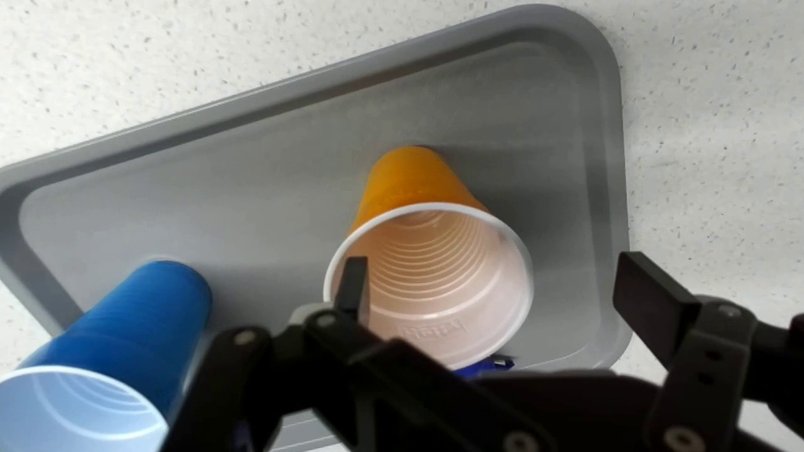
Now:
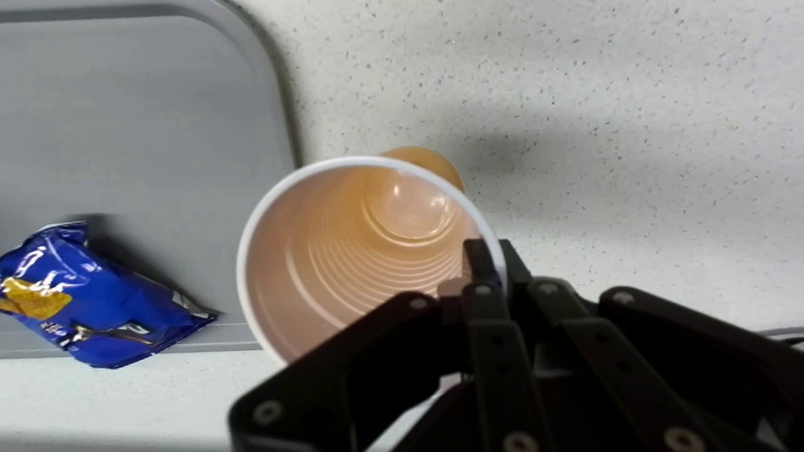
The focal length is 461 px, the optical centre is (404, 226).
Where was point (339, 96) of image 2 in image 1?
[672, 112]
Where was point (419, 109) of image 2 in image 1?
[755, 105]
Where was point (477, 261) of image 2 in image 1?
on the gripper
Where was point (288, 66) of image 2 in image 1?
[624, 94]
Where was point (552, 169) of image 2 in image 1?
out of view
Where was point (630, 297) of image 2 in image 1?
on the gripper
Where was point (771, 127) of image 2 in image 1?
out of view
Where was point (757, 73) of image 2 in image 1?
out of view
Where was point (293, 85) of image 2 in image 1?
[627, 111]
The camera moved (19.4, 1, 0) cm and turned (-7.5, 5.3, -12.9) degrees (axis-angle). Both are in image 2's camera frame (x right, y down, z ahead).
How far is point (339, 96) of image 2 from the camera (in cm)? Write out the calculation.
Same point in image 1: (672, 112)
Lens distortion: small
With the camera's turn undone = (672, 112) rotated by (7.5, -5.3, 12.9) degrees = (650, 112)
Disparity in x = 650 - 339 = 311 px
Pixels from centre = 650 - 404 = 246 px
Depth = (focal length * move right - pixels from centre * move ahead) / disparity = (461 * 19.4 - 246 * 0) / 311 = (8943.4 - 0) / 311 = 8943.4 / 311 = 28.8 cm
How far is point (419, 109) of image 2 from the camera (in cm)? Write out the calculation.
Same point in image 1: (755, 105)
Lens distortion: small
With the camera's turn undone = (755, 105) rotated by (7.5, -5.3, 12.9) degrees = (725, 124)
Disparity in x = 725 - 419 = 306 px
Pixels from centre = 725 - 404 = 321 px
Depth = (focal length * move right - pixels from centre * move ahead) / disparity = (461 * 19.4 - 321 * 0) / 306 = (8943.4 - 0) / 306 = 8943.4 / 306 = 29.2 cm
